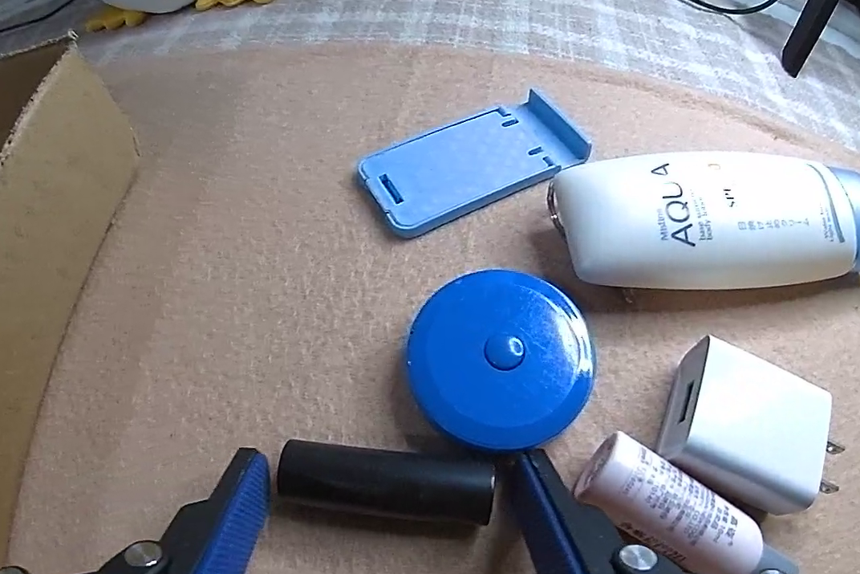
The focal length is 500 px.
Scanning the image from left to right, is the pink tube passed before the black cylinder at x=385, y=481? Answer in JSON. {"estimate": "no"}
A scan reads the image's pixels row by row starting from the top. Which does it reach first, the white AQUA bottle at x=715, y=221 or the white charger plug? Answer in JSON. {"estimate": "the white AQUA bottle"}
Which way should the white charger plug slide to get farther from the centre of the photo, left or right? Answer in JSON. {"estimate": "right"}
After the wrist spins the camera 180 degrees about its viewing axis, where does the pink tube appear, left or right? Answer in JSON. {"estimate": "left"}
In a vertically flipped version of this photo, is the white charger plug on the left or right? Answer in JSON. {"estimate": "right"}
